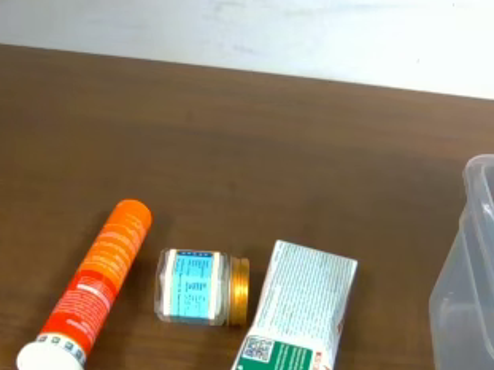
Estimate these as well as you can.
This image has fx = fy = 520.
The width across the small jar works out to 5.0 centimetres.
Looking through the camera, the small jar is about 28.4 centimetres away.
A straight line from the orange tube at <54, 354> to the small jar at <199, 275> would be 8.6 centimetres long.
